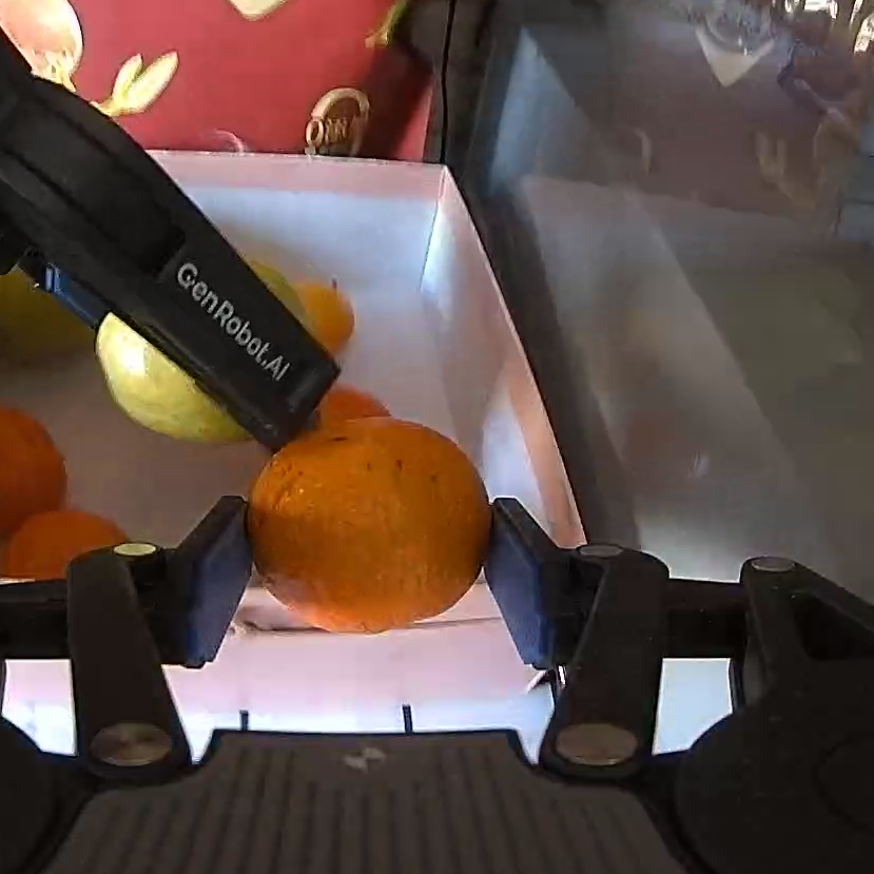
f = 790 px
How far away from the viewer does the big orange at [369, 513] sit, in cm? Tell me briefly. In this image, the depth of the big orange at [369, 513] is roughly 11.6 centimetres.
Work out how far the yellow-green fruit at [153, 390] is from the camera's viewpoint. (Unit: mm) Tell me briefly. The yellow-green fruit at [153, 390] appears at a camera distance of 216 millimetres.
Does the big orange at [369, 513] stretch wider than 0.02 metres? yes
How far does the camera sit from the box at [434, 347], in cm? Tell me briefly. In this image, the depth of the box at [434, 347] is roughly 32.8 centimetres.
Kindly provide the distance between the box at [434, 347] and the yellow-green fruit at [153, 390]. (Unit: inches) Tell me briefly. The distance from the box at [434, 347] to the yellow-green fruit at [153, 390] is 5.6 inches.
